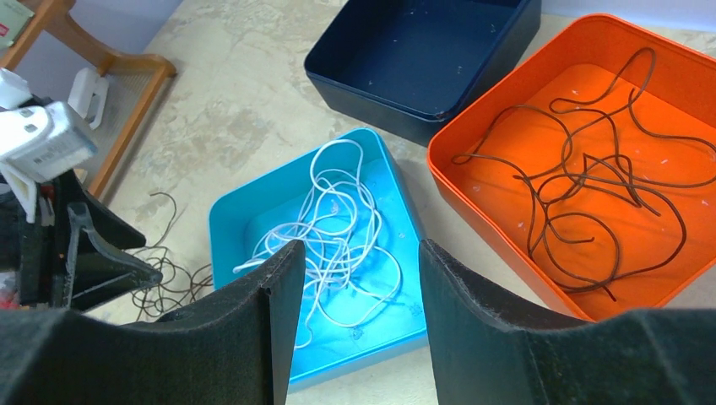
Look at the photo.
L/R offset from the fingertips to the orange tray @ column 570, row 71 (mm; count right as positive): 191
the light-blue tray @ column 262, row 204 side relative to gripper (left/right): left
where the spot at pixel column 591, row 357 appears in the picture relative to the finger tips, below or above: below
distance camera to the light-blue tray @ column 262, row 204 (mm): 386
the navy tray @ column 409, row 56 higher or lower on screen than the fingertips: higher
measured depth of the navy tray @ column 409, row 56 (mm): 416
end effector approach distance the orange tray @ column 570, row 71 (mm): 226
